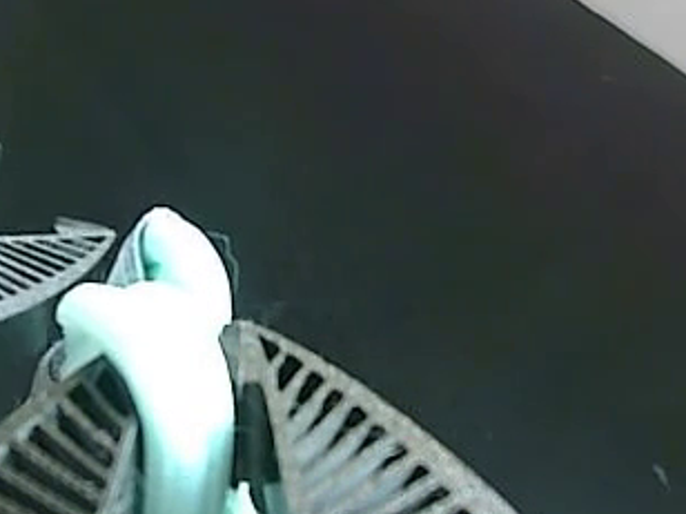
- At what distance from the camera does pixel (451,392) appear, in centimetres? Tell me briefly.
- Seen from the camera, pixel (451,392) lies at a depth of 44.1 cm.
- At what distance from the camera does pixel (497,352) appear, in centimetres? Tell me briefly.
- Seen from the camera, pixel (497,352) lies at a depth of 45.8 cm.
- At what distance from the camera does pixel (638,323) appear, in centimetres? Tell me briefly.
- Seen from the camera, pixel (638,323) lies at a depth of 47.8 cm.
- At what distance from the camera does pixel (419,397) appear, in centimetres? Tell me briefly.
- Seen from the camera, pixel (419,397) lies at a depth of 43.6 cm.
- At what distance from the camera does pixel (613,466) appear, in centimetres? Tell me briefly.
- Seen from the camera, pixel (613,466) lies at a depth of 42.9 cm.
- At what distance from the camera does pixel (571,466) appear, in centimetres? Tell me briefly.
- Seen from the camera, pixel (571,466) lies at a depth of 42.7 cm.
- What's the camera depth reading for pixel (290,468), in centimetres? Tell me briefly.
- Looking through the camera, pixel (290,468) is about 10.5 cm away.
